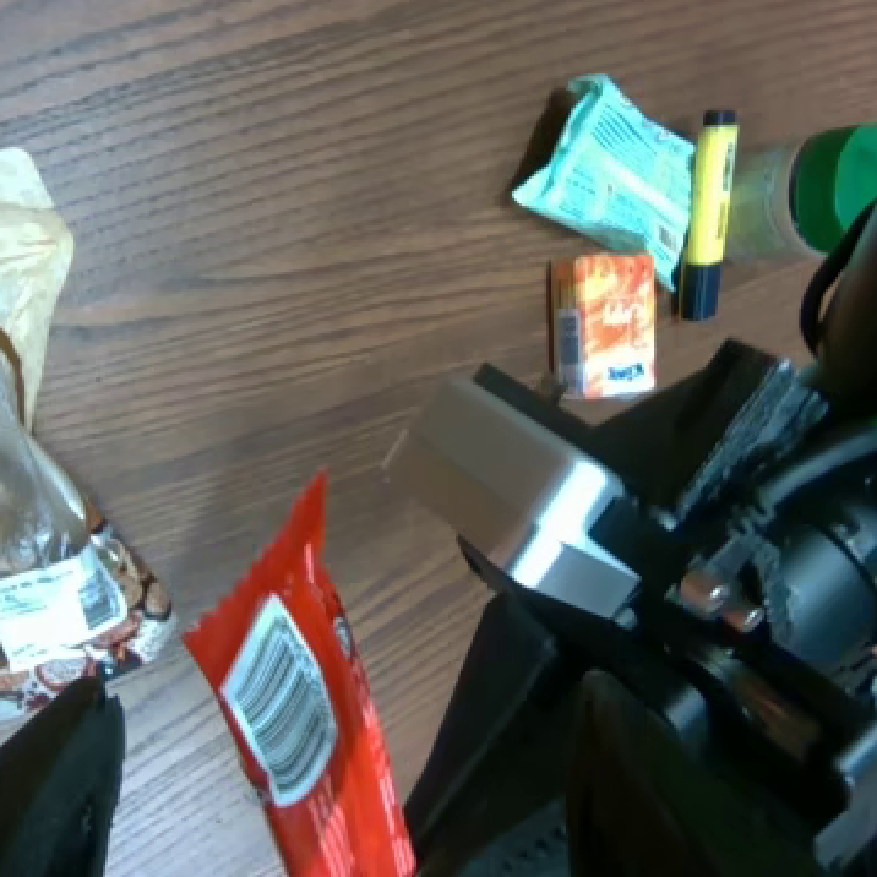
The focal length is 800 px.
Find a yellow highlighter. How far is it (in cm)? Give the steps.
Position in the image: (718, 126)
Opposite edges: (695, 320), (721, 111)
Span in pixels = √((721 - 695)² + (320 - 111)²) = 211 px
Actual span ≈ 11.5 cm
Depth = focal length × actual span / span in pixels = 800 × 11.5 / 211 = 43.6 cm
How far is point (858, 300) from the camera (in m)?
0.154
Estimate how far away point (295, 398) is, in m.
0.367
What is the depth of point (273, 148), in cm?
34.9
